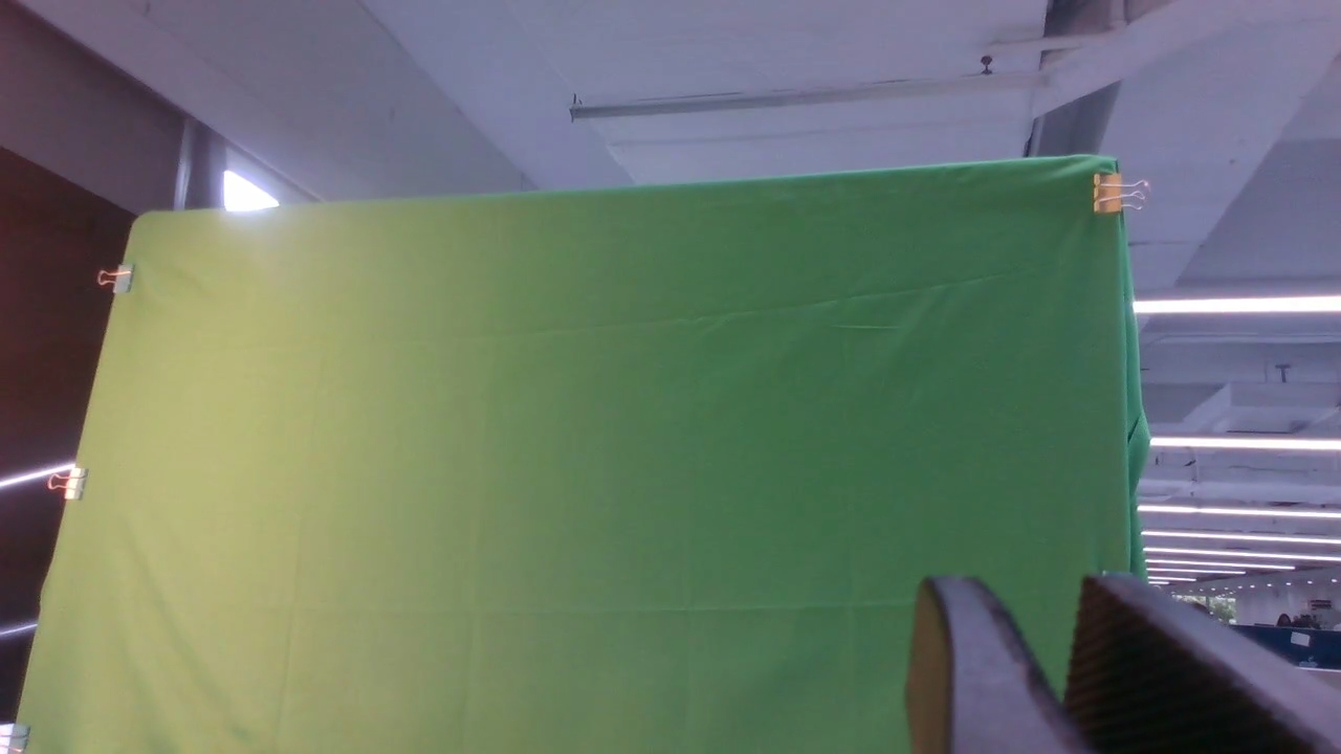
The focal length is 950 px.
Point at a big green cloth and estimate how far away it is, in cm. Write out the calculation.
Position in the image: (588, 460)
Endpoints: (64, 511), (1148, 445)
Size in the image = sqrt((1148 - 64)^2 + (511 - 445)^2) = 1086 px
Physical size: about 106.2 cm
Depth = focal length * physical size / size in the image = 950 * 106.2 / 1086 = 92.9 cm
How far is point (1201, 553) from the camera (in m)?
6.640
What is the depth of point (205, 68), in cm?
277.2
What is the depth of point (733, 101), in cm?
367.5
